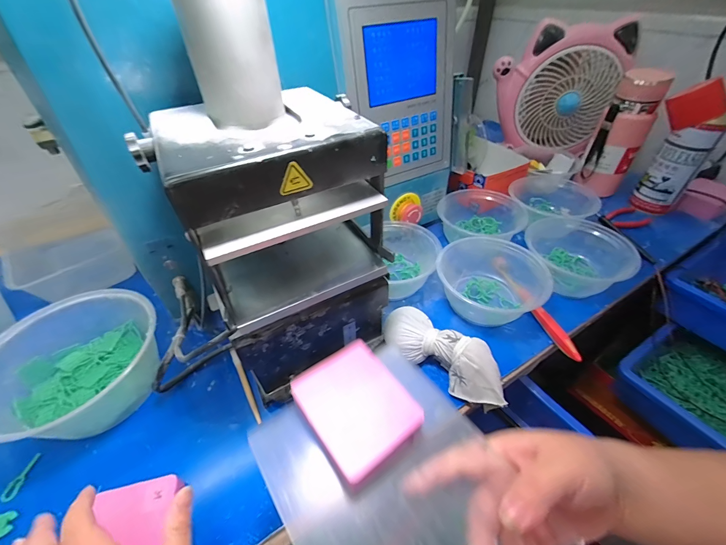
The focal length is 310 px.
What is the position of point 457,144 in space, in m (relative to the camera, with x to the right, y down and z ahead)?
(0.152, -0.205, 0.499)

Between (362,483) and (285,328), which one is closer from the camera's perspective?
(362,483)

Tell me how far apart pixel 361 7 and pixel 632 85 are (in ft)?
1.569

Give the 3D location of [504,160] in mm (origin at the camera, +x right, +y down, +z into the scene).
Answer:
(282, -223, 619)

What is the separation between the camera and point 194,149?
19.2cm

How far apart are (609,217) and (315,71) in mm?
565

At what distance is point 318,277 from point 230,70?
16.3cm

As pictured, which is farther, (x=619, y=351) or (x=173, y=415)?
(x=619, y=351)

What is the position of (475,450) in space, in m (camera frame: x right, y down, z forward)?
(0.078, 0.123, 0.216)

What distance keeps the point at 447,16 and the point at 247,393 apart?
510mm

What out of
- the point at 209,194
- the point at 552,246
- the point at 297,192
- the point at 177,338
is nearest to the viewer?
the point at 209,194

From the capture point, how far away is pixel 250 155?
0.184m

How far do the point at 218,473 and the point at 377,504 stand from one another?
189 mm

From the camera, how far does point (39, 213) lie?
0.626 meters

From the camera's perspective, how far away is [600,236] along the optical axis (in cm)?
45.3

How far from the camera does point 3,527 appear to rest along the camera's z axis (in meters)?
0.271

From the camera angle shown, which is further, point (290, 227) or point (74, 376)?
point (74, 376)

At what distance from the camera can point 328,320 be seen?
309mm

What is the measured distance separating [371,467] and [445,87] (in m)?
0.454

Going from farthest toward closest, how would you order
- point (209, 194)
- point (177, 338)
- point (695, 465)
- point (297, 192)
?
point (177, 338)
point (695, 465)
point (297, 192)
point (209, 194)

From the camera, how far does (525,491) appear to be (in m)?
0.184

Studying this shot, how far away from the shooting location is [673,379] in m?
0.503

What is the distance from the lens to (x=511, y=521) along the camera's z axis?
0.178 meters
